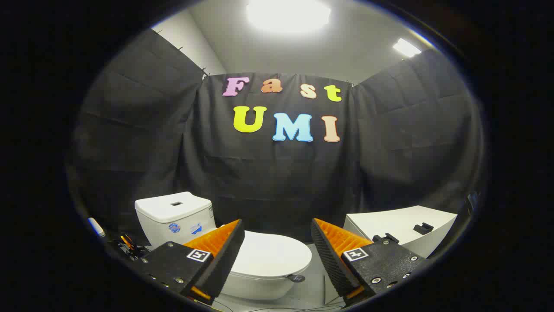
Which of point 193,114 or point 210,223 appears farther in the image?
point 193,114

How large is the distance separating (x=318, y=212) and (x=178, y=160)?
1401 mm

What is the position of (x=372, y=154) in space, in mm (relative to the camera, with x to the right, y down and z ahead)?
(752, -68, 1009)

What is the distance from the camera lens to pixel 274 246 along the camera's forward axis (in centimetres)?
46.8

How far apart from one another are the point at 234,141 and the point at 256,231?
3.056 feet

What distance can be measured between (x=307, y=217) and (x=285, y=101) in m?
1.209

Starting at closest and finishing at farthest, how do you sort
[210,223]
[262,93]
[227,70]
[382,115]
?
[210,223]
[382,115]
[262,93]
[227,70]

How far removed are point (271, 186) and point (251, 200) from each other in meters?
0.220

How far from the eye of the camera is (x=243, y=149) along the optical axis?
115.1cm

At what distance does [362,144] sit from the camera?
3.669ft

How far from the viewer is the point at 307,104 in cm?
119.1

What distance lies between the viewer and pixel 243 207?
3.714ft

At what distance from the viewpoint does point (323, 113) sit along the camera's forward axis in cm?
118.9

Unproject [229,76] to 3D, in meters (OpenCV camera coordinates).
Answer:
(-0.561, -1.032, 1.178)

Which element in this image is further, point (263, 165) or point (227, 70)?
point (227, 70)

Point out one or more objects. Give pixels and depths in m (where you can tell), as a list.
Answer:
- small white ceramic toilet (259, 277)
- boxy white cistern (175, 216): 0.311 m
- white bench (402, 225)

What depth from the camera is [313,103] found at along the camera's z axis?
1193 mm

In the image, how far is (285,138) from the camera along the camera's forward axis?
45.96 inches
